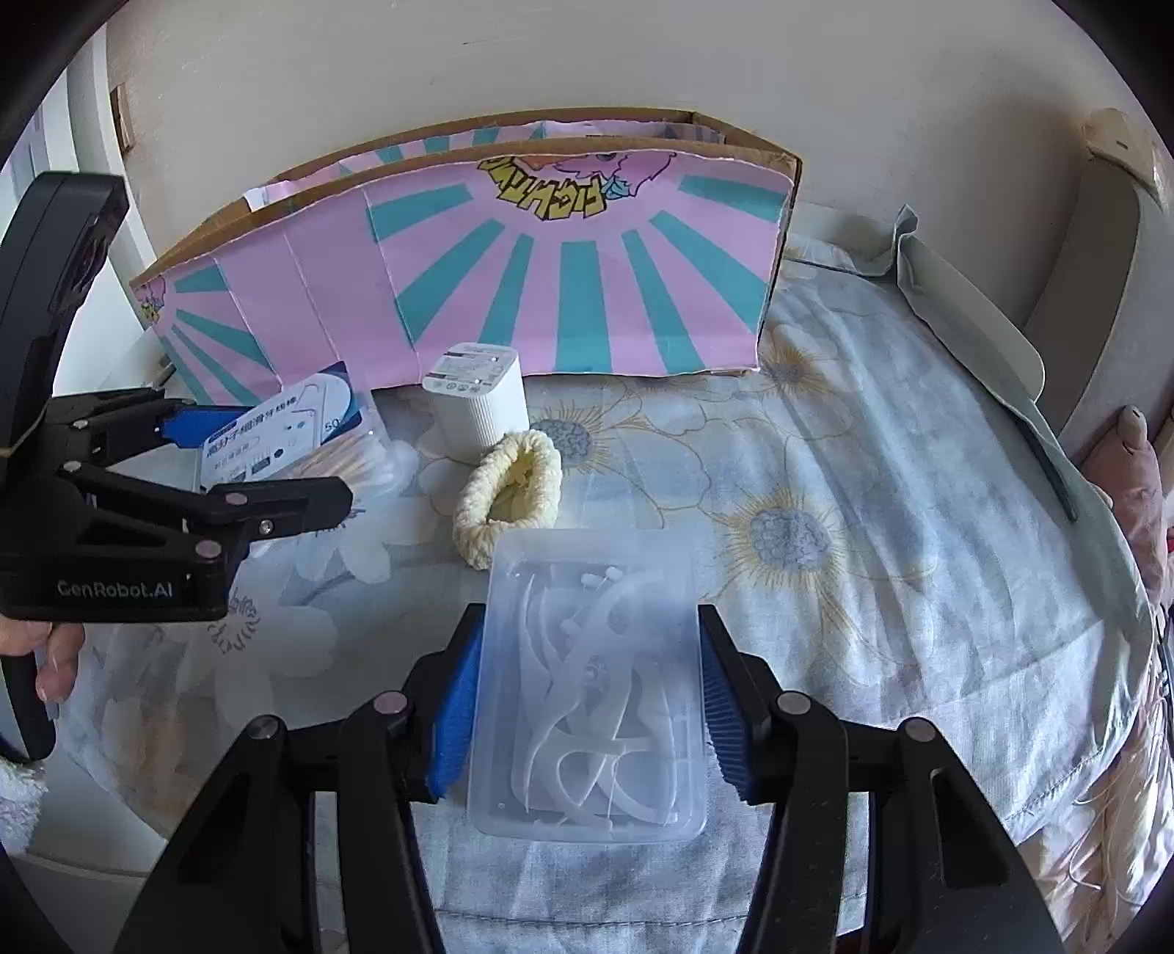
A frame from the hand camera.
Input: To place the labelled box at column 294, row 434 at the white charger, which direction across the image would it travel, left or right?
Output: Right
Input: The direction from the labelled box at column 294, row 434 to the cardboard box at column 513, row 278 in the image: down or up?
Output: Up
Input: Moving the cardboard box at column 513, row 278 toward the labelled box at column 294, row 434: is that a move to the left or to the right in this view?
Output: Left
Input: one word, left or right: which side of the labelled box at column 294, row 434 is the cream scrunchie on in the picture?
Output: Right
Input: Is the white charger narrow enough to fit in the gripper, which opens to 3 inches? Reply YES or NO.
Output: YES
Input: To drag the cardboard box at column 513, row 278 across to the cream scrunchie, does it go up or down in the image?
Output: Down
